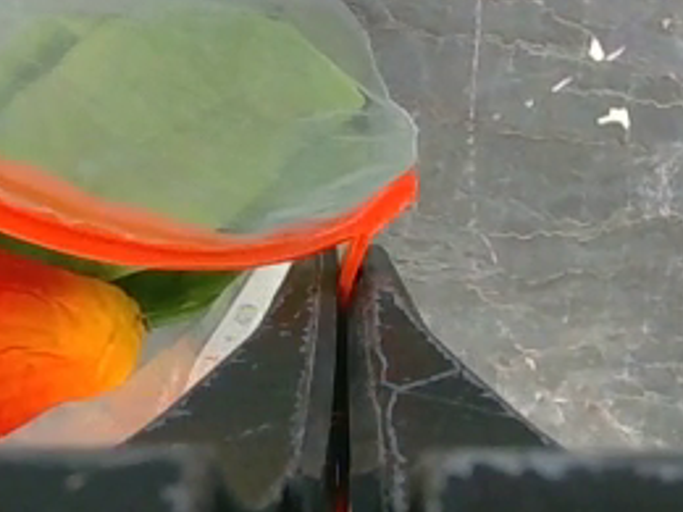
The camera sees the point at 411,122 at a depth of 0.365 meters.
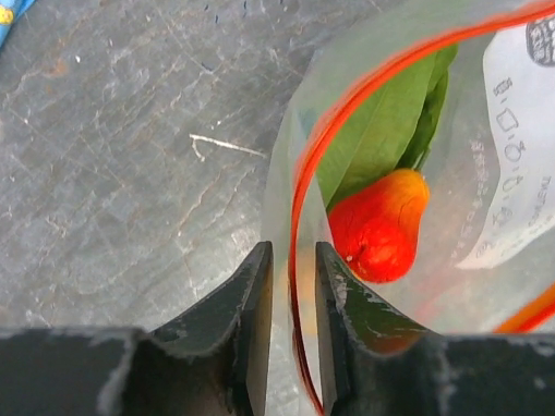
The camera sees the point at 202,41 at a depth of 0.369 meters.
